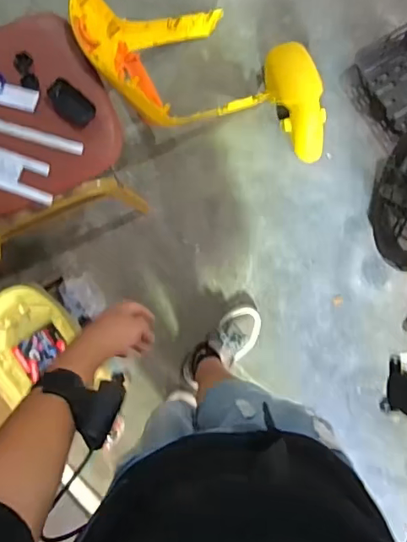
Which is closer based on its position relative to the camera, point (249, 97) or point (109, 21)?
point (109, 21)

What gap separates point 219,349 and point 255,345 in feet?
0.465

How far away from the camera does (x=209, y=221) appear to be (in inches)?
57.78

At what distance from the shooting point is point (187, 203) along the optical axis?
1462mm

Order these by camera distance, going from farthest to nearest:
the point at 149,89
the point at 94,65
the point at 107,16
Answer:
the point at 149,89
the point at 107,16
the point at 94,65

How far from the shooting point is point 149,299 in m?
1.446

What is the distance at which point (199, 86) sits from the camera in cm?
147.8

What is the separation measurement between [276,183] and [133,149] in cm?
44.1

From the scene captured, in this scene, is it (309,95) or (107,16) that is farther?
(309,95)

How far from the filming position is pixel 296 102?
1411mm

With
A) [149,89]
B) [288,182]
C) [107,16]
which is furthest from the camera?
[288,182]

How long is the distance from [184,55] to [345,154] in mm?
576

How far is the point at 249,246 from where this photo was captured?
1.481 m

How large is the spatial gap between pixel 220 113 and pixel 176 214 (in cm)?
31.8

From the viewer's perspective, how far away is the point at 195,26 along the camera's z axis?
144.8 centimetres

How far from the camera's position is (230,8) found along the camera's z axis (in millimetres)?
1523

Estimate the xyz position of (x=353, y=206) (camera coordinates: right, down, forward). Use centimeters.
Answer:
(44.8, -19.5, 149.9)

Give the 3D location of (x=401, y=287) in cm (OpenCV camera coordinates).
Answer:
(57.1, 4.5, 147.4)

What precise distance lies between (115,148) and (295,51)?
25.20 inches

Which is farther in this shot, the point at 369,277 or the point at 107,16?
the point at 369,277

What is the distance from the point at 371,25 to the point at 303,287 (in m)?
0.878

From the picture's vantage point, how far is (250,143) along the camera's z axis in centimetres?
146.9

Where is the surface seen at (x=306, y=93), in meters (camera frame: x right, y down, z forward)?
(0.293, -0.504, 1.387)
